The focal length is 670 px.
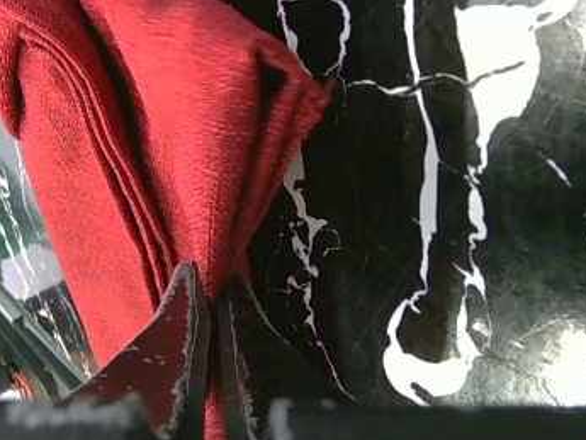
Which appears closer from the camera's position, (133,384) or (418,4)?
(133,384)

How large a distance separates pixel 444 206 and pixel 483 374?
0.036m

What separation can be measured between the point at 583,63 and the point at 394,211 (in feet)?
0.158

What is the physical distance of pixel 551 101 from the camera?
0.318ft

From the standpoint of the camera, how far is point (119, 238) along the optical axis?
7.96 inches

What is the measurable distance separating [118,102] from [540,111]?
0.108 metres

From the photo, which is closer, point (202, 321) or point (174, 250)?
point (202, 321)

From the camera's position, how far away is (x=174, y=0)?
13.8cm

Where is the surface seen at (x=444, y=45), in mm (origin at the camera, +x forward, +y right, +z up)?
(106, 23, 27)

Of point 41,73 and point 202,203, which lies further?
point 41,73

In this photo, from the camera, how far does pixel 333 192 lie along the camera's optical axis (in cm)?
14.3

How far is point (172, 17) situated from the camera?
0.133 meters

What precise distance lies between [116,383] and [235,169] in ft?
0.184

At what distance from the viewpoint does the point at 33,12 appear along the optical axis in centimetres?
16.2

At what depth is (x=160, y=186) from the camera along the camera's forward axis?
0.171 m

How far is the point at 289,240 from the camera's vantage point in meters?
0.163

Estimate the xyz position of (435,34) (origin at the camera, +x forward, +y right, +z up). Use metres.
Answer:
(0.106, 0.022, 0.029)

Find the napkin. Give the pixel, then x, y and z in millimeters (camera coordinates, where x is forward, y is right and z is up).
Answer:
(150, 106), at (151, -33, 26)
